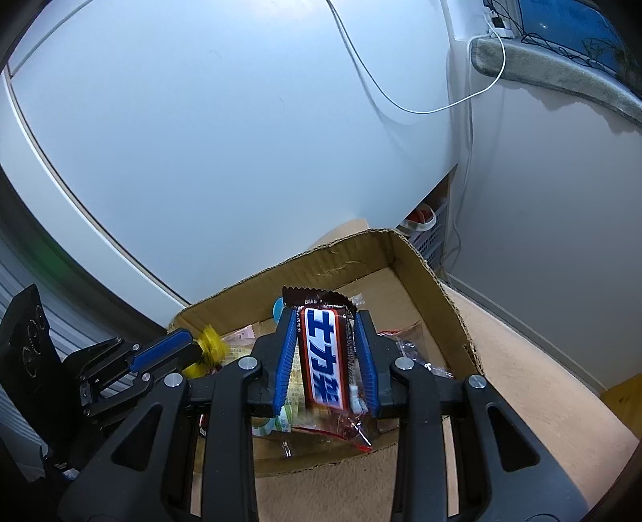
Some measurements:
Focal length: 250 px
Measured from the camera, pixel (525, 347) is 0.16 meters away.
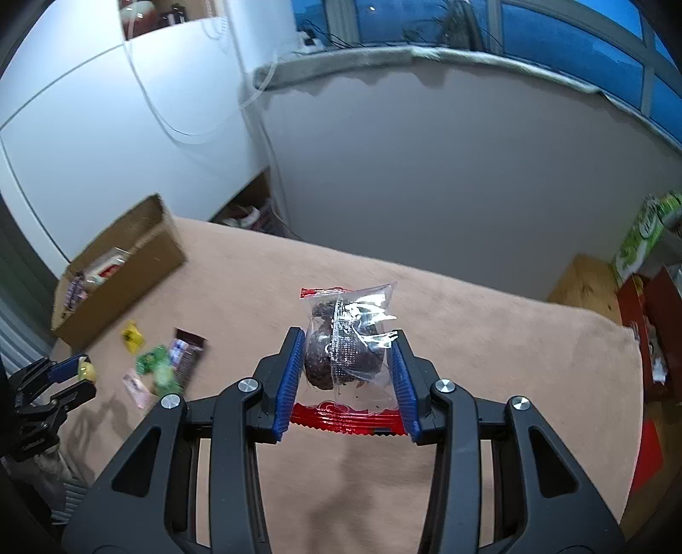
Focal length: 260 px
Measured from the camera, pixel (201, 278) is 0.29 meters away.
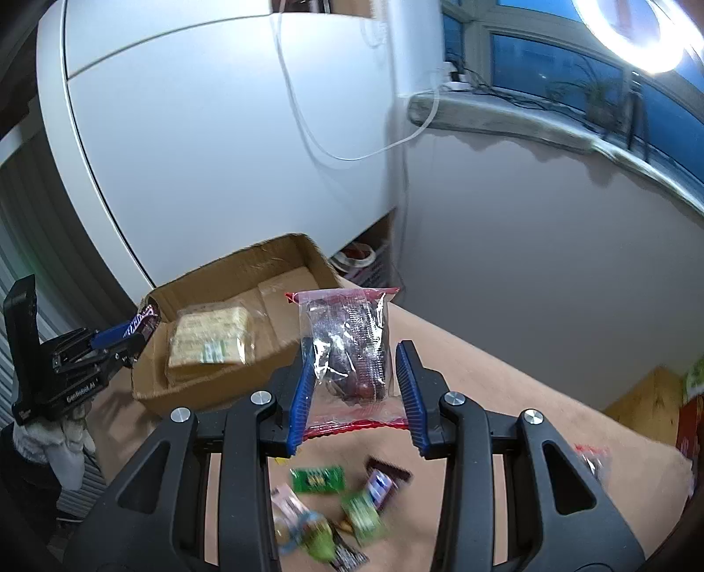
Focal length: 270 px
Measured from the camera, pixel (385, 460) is 0.20 meters away.
